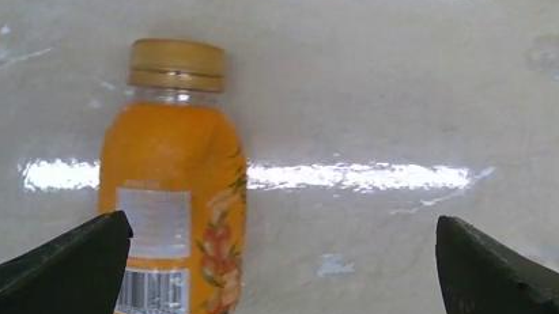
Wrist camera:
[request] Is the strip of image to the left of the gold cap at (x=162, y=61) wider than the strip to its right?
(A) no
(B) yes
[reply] A
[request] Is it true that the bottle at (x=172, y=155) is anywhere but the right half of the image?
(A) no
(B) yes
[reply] B
